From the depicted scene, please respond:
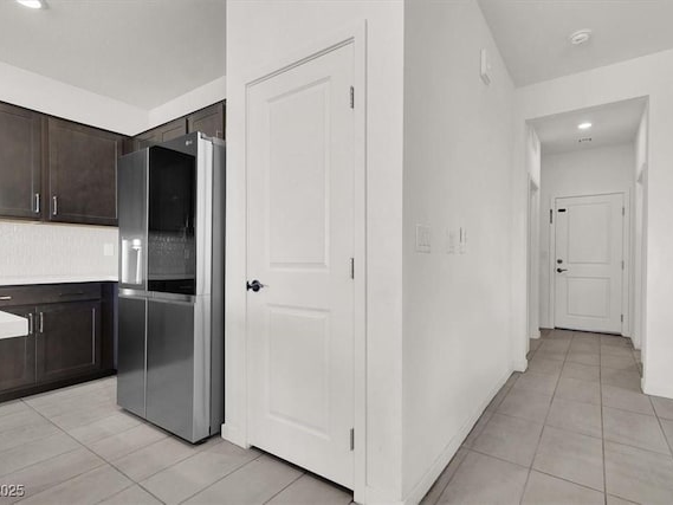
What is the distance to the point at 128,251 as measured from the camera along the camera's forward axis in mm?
2572

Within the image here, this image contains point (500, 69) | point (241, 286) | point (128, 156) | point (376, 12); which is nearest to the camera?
point (376, 12)

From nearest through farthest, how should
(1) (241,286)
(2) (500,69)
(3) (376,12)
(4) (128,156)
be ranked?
(3) (376,12)
(1) (241,286)
(4) (128,156)
(2) (500,69)

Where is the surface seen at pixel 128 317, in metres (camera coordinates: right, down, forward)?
(-1.45, 0.45, 2.59)

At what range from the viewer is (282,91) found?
1.98 metres

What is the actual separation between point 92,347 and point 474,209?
338cm

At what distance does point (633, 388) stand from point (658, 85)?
2502 millimetres

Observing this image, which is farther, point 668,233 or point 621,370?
point 621,370

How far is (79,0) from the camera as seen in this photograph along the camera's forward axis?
8.04 feet

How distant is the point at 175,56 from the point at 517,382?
159 inches

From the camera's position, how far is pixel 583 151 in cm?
546

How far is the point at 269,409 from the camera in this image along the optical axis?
2031 mm

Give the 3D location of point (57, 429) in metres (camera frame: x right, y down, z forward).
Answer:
(-1.78, 1.13, 2.37)

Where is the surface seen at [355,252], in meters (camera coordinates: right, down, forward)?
(0.08, 0.00, 1.67)

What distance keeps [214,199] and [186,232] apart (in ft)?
0.85

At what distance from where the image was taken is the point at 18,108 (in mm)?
3145

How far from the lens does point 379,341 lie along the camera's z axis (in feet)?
5.23

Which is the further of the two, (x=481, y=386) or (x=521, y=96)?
(x=521, y=96)

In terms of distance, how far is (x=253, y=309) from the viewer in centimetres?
210

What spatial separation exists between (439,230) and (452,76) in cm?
88

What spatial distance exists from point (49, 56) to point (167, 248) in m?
2.25

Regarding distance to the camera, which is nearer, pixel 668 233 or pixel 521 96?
pixel 668 233

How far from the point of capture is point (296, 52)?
1891 millimetres
